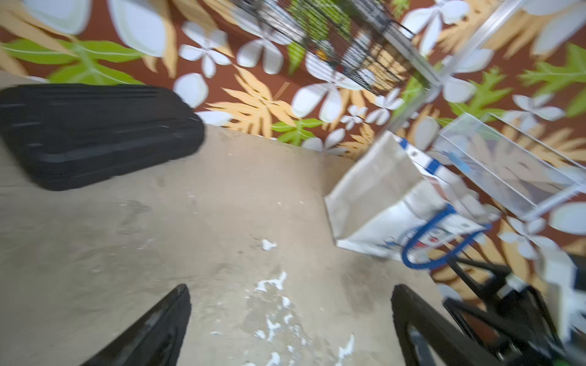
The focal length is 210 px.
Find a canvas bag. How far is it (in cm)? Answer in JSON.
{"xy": [399, 201], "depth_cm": 40.4}
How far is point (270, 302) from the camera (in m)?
0.331
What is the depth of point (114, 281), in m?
0.249
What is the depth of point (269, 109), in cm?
58.6
